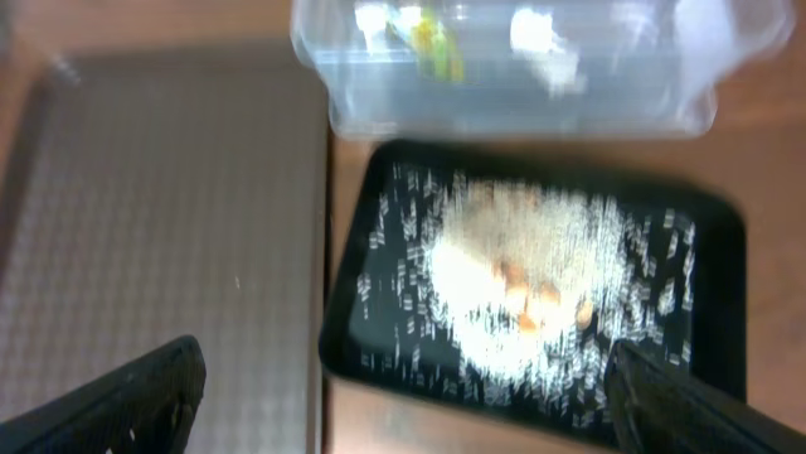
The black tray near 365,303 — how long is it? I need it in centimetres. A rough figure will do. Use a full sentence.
The longest visible dimension of the black tray near 365,303 is 28 cm.
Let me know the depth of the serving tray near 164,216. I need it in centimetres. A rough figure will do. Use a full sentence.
The serving tray near 164,216 has a depth from the camera of 36 cm.
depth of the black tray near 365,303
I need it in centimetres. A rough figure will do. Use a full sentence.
The black tray near 365,303 appears at a camera distance of 32 cm.
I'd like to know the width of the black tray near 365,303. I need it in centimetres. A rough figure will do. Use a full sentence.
Measured across, the black tray near 365,303 comes to 20 cm.
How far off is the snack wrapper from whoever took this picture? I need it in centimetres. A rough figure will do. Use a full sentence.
The image puts the snack wrapper at a depth of 38 cm.
